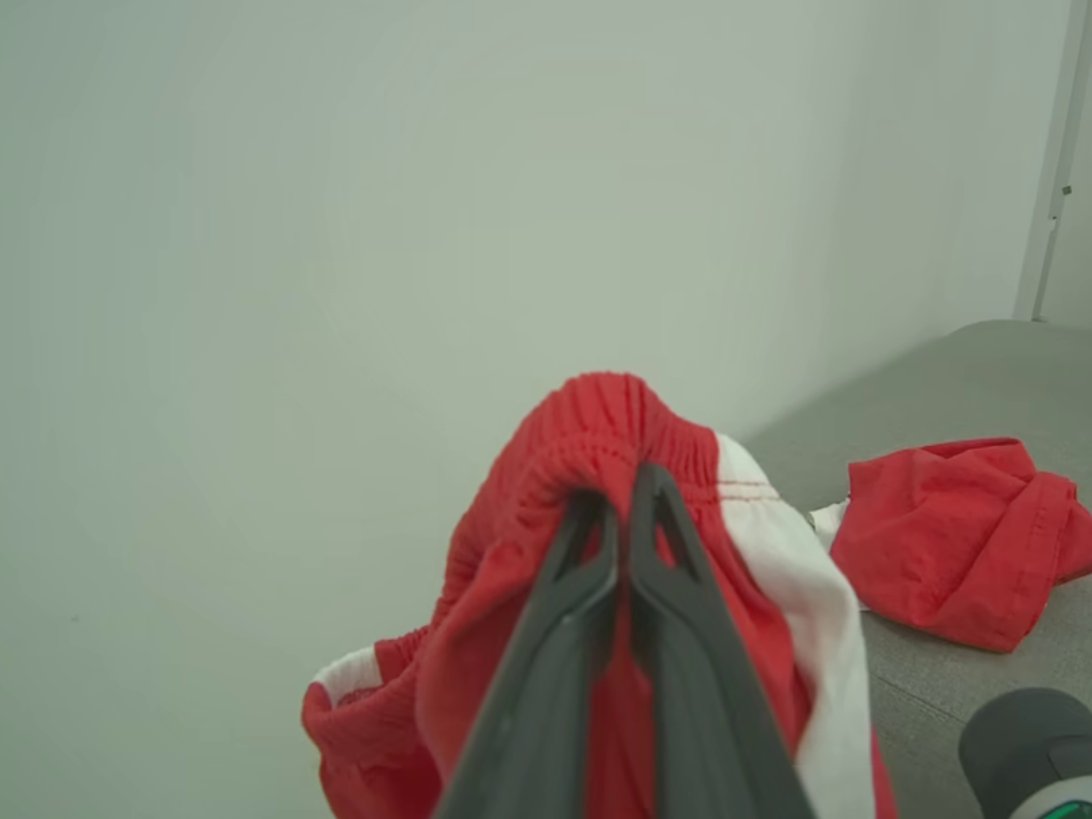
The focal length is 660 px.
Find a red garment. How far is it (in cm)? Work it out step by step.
Pixel: (969, 530)
Opposite edges: (906, 450), (1034, 624)
Size in the image = sqrt((1034 - 906)^2 + (624 - 450)^2) = 216 px
True size: about 15.5 cm
Depth = focal length * true size / size in the image = 660 * 15.5 / 216 = 47.4 cm
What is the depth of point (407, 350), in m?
0.50
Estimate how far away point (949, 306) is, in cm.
132.3
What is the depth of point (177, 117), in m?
0.35
